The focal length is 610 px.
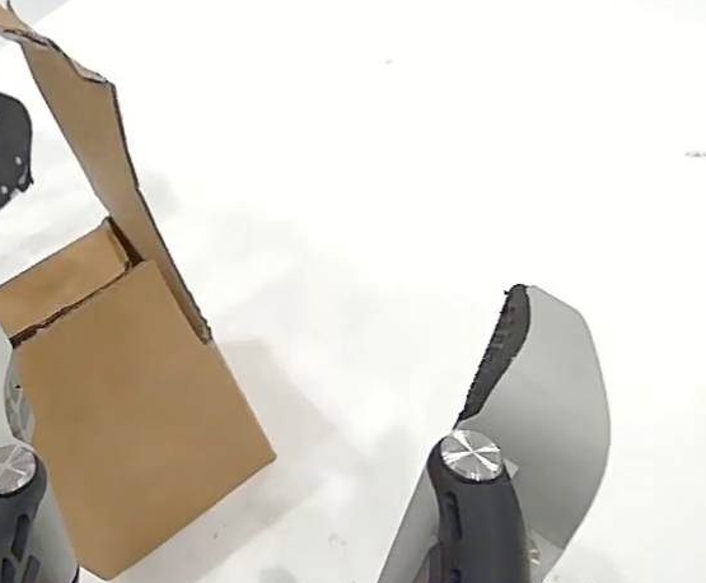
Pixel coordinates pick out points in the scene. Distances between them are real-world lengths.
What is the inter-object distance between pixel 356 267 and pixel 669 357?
0.13m

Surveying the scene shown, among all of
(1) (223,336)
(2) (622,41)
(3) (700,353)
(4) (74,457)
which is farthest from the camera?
(2) (622,41)

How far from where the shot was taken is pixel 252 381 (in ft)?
0.84

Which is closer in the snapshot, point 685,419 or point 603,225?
point 685,419

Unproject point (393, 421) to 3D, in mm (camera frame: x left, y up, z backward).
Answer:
(-12, -50, -233)

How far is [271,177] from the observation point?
1.103ft

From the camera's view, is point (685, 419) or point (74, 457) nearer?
point (74, 457)

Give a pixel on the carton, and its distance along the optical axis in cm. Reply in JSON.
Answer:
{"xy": [138, 402], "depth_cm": 18.4}

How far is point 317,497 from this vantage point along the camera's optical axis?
8.61 inches

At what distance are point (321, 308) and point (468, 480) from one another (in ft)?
0.63

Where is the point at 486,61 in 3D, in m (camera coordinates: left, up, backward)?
(-0.071, 0.127, -0.363)

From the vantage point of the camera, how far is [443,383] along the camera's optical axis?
24.0 cm

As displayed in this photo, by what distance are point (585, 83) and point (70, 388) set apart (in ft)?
0.96

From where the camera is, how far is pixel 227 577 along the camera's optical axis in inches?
8.09

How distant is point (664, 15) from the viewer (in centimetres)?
35.7

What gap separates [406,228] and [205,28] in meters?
0.28

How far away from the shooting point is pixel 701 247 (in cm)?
25.9

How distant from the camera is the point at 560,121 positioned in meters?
0.32
